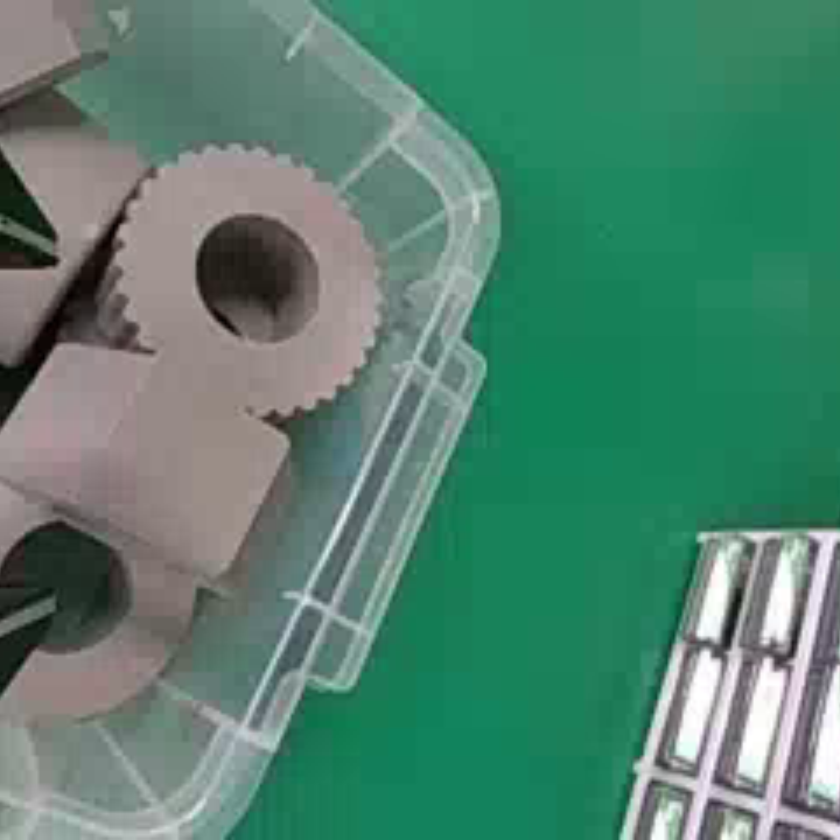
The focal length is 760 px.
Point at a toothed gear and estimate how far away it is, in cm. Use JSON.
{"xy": [246, 288], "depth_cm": 33.1}
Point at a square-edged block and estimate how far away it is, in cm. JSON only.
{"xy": [82, 169], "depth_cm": 26.6}
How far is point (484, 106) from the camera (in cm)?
49.8
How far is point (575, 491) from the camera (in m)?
0.487
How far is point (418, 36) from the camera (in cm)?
48.1
